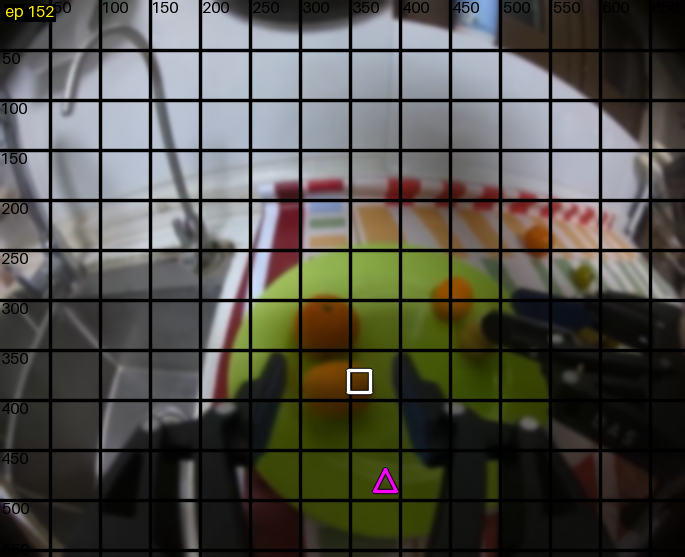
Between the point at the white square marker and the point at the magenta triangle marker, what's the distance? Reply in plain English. They're about 0.058m apart.
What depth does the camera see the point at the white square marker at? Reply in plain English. The point at the white square marker sits about 0.130m away.
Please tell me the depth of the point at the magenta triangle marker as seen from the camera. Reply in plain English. Maybe 0.111m.
